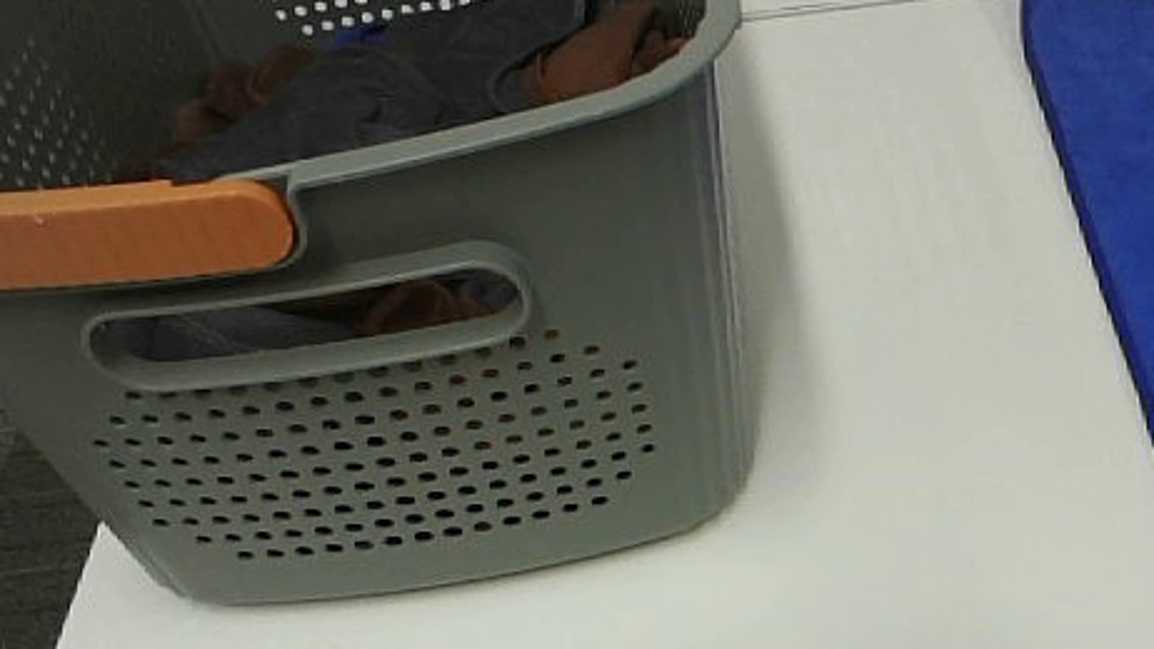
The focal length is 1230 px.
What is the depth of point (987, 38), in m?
0.656
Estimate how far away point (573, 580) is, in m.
0.447
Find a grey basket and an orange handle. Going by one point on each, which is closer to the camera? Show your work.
Grey basket: pixel (570, 425), depth ~ 39.0 cm
Orange handle: pixel (126, 230), depth ~ 30.0 cm
Comparison: 30.0 < 39.0
Answer: orange handle
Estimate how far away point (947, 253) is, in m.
0.548
